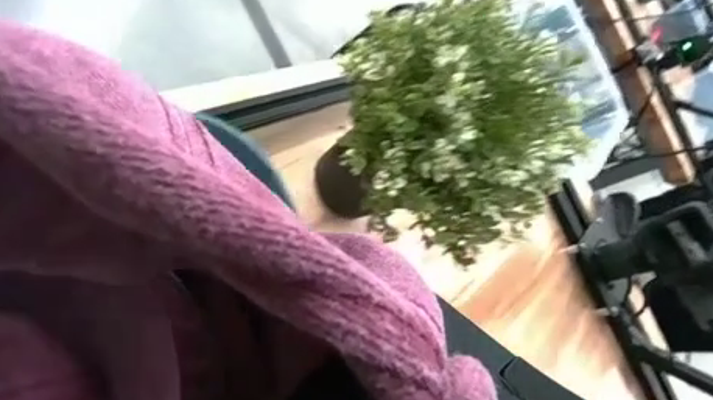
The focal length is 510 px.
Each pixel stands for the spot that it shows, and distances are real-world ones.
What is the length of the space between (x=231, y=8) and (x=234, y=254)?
1690mm

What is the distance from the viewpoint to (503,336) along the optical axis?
595 millimetres

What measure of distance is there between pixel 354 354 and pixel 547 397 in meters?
0.027

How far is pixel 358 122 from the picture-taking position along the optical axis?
1.090 ft

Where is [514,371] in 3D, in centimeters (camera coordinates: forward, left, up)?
(6.8, -2.2, -2.4)

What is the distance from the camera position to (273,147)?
429mm

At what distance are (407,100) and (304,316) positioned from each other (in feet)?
0.824

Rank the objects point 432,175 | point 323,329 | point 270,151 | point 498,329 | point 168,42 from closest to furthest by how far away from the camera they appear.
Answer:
point 323,329, point 432,175, point 270,151, point 498,329, point 168,42

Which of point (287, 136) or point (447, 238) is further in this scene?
point (287, 136)

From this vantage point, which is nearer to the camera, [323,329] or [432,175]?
[323,329]

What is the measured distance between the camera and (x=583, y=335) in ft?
2.408

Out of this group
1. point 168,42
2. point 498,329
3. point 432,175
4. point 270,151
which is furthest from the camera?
point 168,42

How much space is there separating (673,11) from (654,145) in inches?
23.27

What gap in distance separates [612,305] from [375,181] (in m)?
0.640

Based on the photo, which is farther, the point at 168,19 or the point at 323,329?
the point at 168,19

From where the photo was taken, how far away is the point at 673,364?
2.583ft

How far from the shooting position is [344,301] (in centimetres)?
7.7

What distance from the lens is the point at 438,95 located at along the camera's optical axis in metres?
0.301

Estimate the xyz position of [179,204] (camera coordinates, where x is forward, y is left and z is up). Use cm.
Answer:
(8.1, 2.8, -0.1)

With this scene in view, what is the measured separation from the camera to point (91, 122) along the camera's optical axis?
0.084m

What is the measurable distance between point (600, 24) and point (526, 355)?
4.765ft

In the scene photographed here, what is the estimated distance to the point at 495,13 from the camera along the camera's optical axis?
320 millimetres

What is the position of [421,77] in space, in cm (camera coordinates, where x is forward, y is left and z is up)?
(31.4, -4.0, 7.5)
